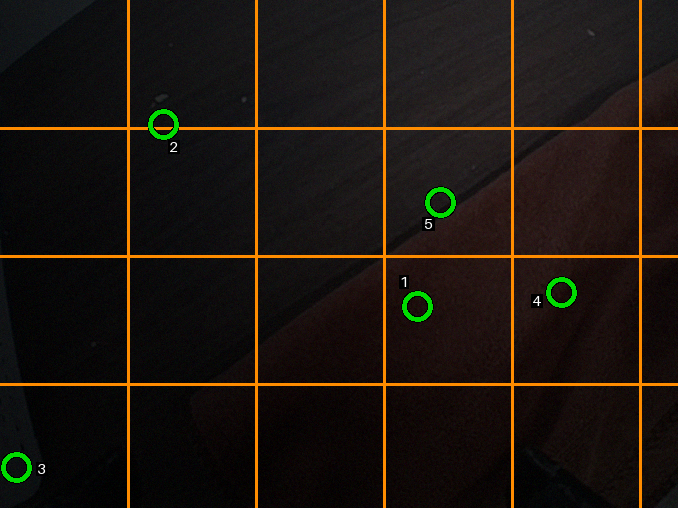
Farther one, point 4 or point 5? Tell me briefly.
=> Of point 4 and point 5, the more distant from the viewpoint is point 5.
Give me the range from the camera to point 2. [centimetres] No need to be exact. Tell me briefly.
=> Point 2 is at a depth of 23cm.
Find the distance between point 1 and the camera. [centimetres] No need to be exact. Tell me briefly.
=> Relative to the camera, point 1 sits at a depth of 16cm.
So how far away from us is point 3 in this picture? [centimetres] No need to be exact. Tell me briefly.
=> Along the camera's viewing axis, point 3 is 14cm out.
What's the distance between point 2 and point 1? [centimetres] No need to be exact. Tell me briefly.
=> A string stretched from point 2 to point 1 would measure 17cm.
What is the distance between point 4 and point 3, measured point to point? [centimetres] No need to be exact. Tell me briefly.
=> Measured point to point, point 4 and point 3 are 23cm apart.
